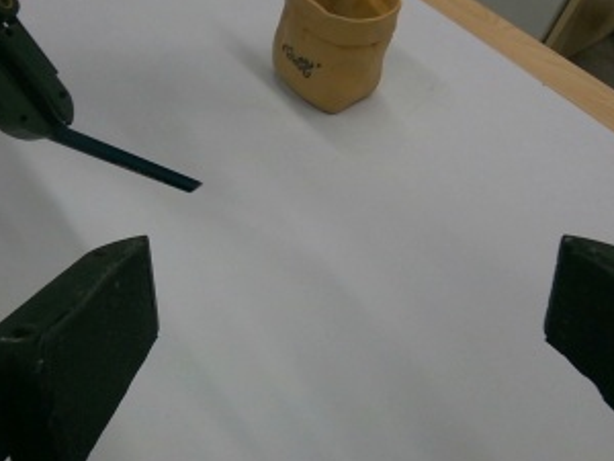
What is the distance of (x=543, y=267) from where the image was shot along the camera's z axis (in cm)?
27.4

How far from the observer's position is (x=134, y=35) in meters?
0.361

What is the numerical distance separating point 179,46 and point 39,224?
0.188 m

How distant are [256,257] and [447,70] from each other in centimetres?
24.9

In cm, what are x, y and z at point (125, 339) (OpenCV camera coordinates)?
(-3.2, 1.9, 7.9)

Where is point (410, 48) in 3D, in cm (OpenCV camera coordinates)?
(9.3, -16.4, 39.6)

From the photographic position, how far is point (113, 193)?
0.886 ft

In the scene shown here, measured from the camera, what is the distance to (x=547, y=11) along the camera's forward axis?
1.272 meters

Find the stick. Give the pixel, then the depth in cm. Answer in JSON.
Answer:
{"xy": [129, 162], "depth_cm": 17.2}

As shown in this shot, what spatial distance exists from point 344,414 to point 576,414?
0.120 metres

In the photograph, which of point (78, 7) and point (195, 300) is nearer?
point (195, 300)

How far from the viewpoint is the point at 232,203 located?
0.904 feet

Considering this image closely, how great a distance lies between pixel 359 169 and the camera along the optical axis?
30.5cm

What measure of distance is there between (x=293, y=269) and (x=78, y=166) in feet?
0.495

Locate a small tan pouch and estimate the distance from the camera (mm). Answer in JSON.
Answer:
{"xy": [334, 44], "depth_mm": 288}

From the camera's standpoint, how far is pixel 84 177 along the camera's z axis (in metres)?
0.274

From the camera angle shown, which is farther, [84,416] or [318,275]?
[318,275]

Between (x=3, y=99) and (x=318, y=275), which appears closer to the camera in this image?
(x=3, y=99)

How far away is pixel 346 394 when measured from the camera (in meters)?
0.218
